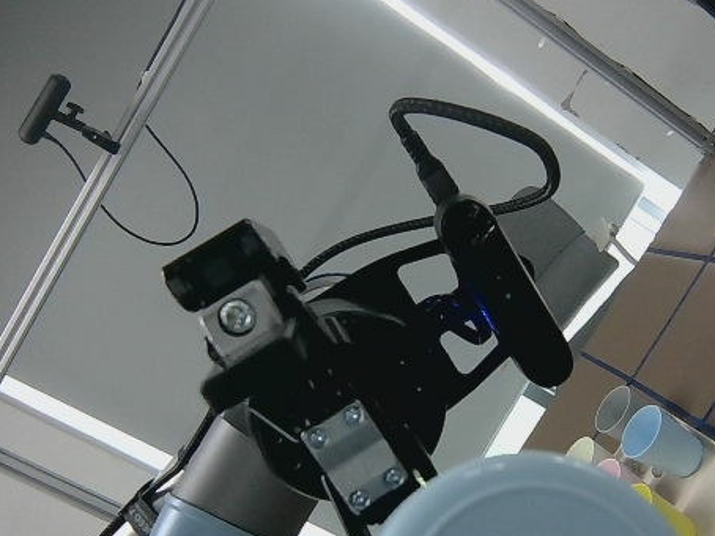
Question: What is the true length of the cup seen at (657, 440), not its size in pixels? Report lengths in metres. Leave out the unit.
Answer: 0.104

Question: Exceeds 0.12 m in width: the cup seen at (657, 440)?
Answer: nope

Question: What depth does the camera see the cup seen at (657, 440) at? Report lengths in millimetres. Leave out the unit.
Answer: 933

